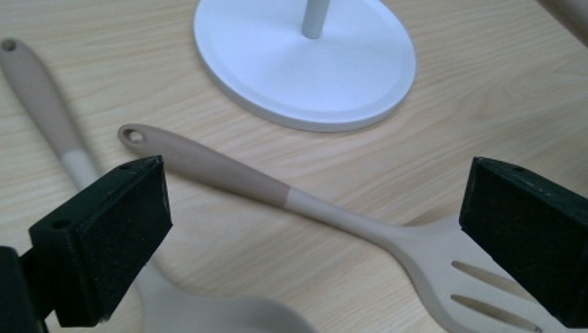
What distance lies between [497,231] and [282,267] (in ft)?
0.431

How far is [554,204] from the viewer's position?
65 mm

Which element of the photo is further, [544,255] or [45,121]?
[45,121]

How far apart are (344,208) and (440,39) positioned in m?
0.256

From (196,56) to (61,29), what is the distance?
107 mm

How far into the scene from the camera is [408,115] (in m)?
0.271

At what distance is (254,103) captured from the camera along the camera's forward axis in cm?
23.0

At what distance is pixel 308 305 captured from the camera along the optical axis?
7.03 inches

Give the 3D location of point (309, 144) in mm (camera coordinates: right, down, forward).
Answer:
(14, -16, 234)

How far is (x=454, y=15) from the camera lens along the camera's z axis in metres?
0.367

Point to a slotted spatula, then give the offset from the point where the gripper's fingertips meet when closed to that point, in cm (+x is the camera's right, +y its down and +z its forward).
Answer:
[229,172], offset (-5.1, -0.2, 8.0)

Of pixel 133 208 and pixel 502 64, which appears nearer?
pixel 133 208

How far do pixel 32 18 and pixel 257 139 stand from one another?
208 mm

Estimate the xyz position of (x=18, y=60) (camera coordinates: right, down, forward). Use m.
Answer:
(-0.185, -0.071, 0.202)

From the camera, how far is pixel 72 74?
22.3cm

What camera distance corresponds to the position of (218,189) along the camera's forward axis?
0.202m

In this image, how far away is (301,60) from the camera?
26.2 centimetres

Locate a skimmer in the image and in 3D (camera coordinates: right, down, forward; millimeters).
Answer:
(42, 97), at (-161, -44, 191)
